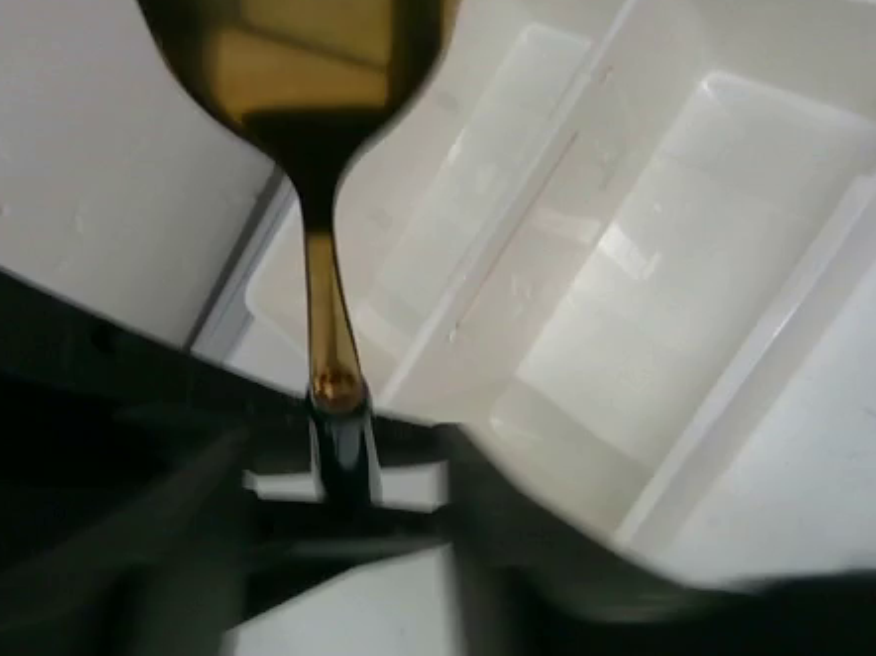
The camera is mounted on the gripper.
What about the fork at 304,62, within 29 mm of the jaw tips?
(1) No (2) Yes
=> 1
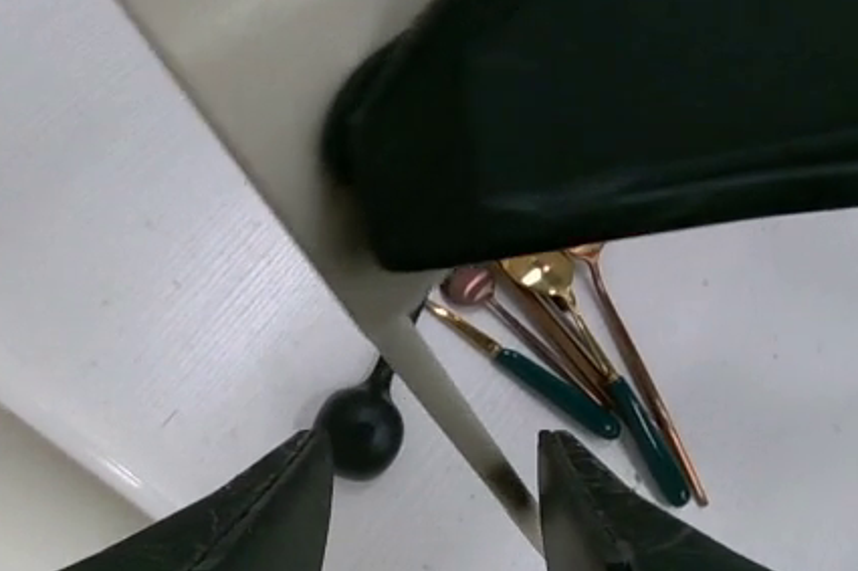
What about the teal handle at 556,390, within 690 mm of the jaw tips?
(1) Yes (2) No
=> 1
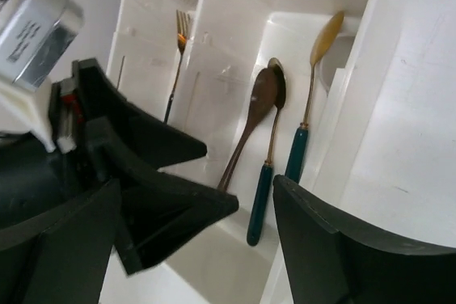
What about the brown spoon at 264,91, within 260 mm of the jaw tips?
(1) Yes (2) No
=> 1
